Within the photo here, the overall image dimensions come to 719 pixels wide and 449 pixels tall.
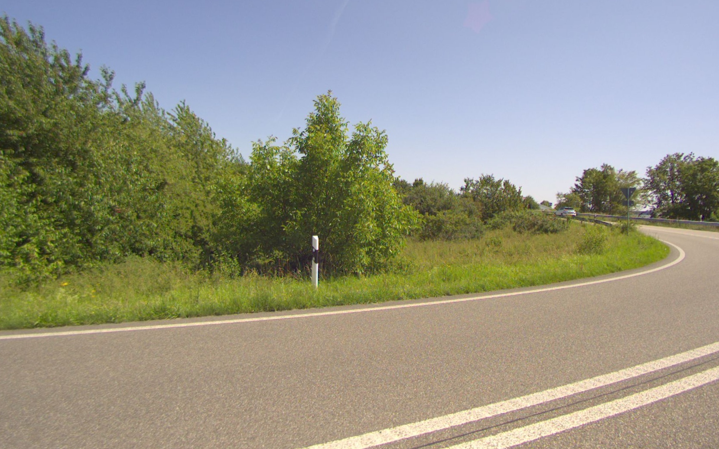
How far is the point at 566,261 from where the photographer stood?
13764mm

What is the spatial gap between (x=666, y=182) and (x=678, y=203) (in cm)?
406

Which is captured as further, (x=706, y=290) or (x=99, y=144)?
(x=99, y=144)

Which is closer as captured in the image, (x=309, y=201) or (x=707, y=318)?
(x=707, y=318)

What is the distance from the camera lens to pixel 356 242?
10.9 metres

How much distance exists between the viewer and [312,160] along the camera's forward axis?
11.4 m

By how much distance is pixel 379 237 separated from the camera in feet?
39.7

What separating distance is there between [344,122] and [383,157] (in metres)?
1.82

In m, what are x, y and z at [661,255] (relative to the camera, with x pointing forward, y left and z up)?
(16.38, -11.18, -1.09)

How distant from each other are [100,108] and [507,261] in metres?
15.5

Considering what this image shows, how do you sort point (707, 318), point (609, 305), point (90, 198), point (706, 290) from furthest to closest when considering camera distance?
1. point (90, 198)
2. point (706, 290)
3. point (609, 305)
4. point (707, 318)

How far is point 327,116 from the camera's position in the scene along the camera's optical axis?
38.0 ft

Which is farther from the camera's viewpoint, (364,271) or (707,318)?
(364,271)

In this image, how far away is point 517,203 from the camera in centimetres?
5379

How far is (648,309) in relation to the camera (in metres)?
7.18

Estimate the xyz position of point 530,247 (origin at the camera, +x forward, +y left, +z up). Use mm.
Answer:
(17067, -6681, -871)

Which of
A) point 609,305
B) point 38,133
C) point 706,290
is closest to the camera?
point 609,305

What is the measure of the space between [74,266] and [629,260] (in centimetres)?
1645

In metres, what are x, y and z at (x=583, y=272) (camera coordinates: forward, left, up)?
(11.59, -5.91, -1.22)

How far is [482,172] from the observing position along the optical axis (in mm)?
56091

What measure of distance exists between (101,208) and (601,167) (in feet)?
239

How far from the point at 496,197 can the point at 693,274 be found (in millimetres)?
44642

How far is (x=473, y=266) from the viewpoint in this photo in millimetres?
11699
